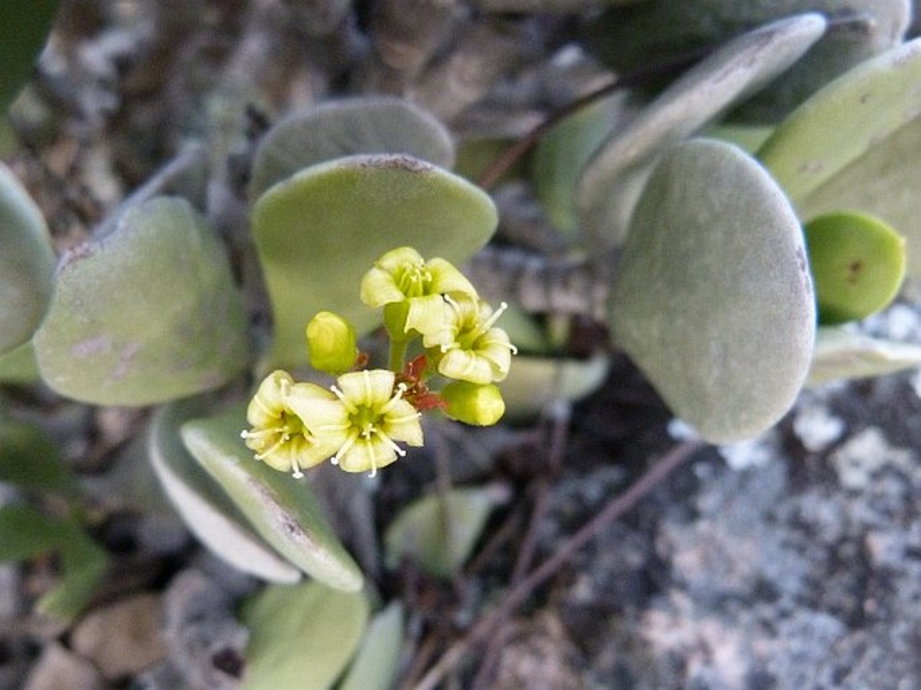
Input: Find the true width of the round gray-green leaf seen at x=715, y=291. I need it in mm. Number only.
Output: 23
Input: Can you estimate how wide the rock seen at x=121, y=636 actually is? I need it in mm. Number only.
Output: 13
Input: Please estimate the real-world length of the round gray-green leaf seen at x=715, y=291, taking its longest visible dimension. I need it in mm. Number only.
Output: 35
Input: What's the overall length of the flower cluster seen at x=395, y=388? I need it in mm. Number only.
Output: 30
